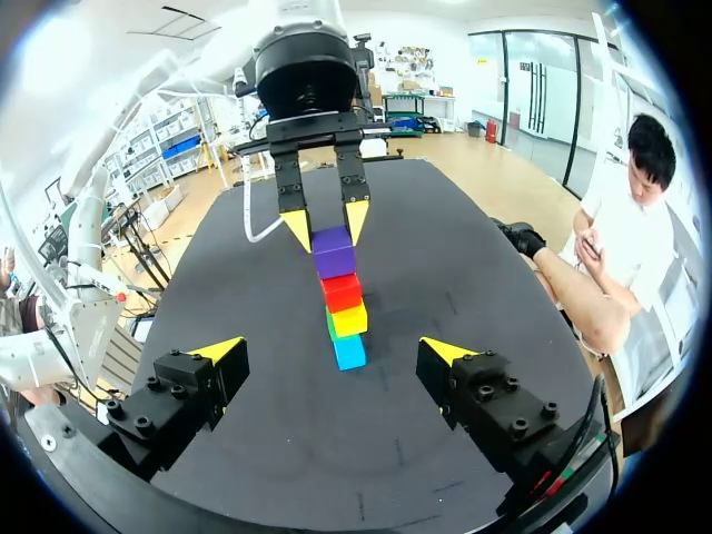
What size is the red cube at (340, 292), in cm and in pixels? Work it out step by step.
Actual size ≈ 3.1 cm
Edge pixels: (324, 297), (361, 287)
Size in the image = √((361 − 324)² + (297 − 287)²) = 38 px
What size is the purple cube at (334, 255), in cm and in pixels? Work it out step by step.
Actual size ≈ 3.8 cm
Edge pixels: (329, 230), (338, 275)
Size in the image = √((338 − 329)² + (275 − 230)²) = 46 px
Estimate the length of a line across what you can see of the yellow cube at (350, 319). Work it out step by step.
Actual size ≈ 3.0 cm
Edge pixels: (334, 325), (366, 315)
Size in the image = √((366 − 334)² + (325 − 315)²) = 34 px
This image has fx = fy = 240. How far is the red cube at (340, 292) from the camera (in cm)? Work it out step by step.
Distance = focal length × actual size ÷ size in the image = 240 × 3.1 ÷ 38 = 19.6 cm
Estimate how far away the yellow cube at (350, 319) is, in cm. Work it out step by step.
Distance = focal length × actual size ÷ size in the image = 240 × 3.0 ÷ 34 = 21.2 cm
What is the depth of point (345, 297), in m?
0.19
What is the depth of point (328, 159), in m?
2.99
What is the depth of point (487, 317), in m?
0.27
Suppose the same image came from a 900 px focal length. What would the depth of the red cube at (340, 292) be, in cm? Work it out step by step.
Distance = focal length × actual size ÷ size in the image = 900 × 3.1 ÷ 38 = 73.4 cm
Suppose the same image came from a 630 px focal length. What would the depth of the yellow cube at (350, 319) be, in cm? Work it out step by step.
Distance = focal length × actual size ÷ size in the image = 630 × 3.0 ÷ 34 = 55.6 cm
